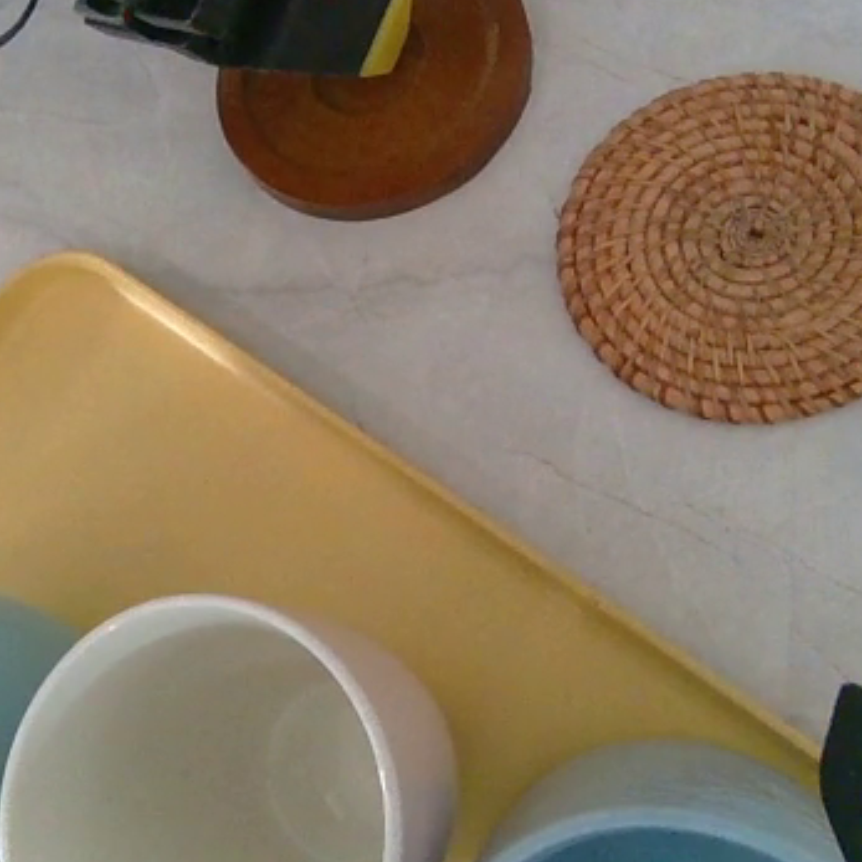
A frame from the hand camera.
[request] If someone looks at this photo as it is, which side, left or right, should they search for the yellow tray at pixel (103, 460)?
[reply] left
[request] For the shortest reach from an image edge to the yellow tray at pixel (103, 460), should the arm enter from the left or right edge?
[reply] left
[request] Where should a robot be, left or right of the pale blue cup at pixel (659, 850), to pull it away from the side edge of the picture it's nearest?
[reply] left
